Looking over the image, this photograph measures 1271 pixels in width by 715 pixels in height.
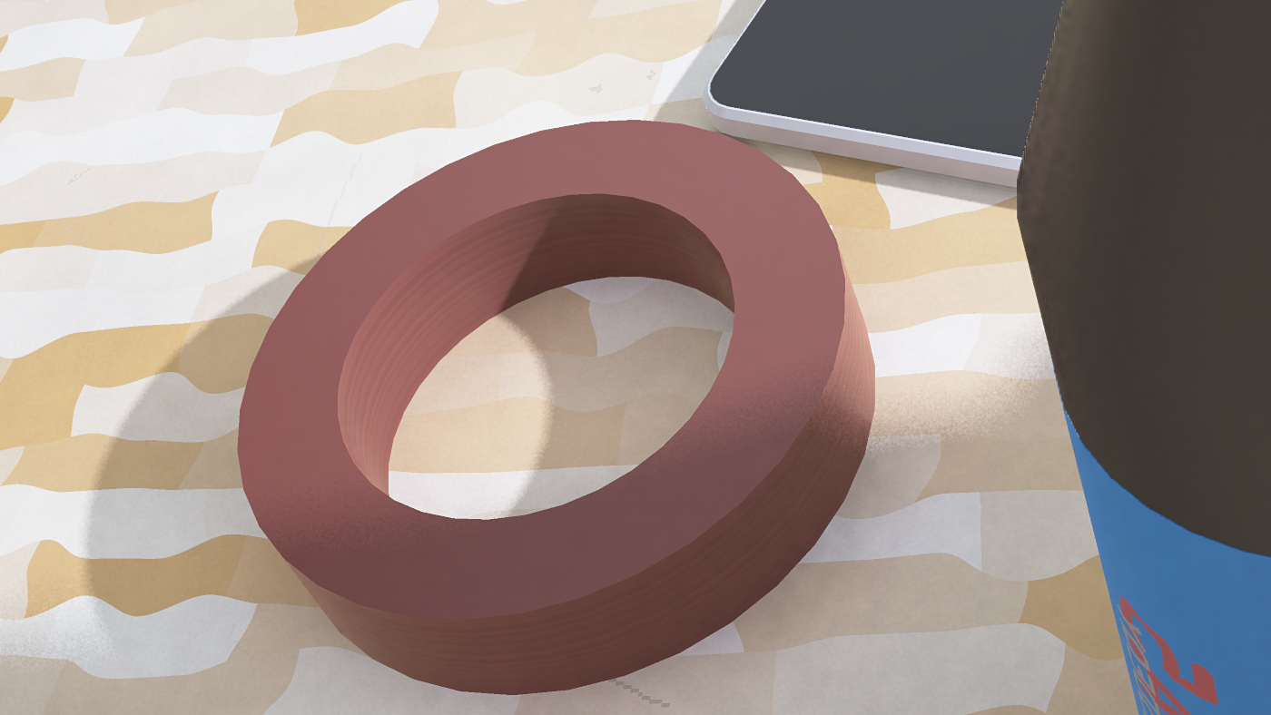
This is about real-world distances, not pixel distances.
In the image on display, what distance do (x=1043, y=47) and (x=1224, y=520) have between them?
0.227 m

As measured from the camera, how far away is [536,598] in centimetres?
33.2

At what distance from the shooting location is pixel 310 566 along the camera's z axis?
35.1 cm

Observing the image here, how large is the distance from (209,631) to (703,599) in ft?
0.330

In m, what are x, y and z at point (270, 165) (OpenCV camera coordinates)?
(-0.083, -0.044, 0.467)

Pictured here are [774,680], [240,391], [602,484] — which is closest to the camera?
[774,680]

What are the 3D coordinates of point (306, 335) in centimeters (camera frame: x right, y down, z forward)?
(-6.3, -0.4, 39.0)

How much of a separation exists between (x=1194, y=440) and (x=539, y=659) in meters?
0.177

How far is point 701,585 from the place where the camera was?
33.7cm

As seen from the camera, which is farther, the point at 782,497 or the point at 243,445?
the point at 243,445

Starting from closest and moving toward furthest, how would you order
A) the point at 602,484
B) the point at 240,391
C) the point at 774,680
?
the point at 774,680
the point at 602,484
the point at 240,391

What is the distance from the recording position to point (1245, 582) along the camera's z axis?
19.6 centimetres

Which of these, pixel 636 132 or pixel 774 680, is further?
pixel 636 132

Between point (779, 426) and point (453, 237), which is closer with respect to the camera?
point (779, 426)

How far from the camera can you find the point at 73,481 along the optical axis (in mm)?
419

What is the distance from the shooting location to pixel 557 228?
40.0 centimetres

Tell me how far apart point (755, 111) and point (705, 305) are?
4.6 centimetres

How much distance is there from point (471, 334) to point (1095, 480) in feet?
0.718

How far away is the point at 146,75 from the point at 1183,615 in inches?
14.12

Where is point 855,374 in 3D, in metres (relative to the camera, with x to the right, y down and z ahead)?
(0.038, 0.003, 0.356)

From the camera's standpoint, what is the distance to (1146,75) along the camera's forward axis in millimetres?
166

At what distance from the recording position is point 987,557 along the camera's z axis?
339mm

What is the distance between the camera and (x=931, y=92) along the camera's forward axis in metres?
0.403
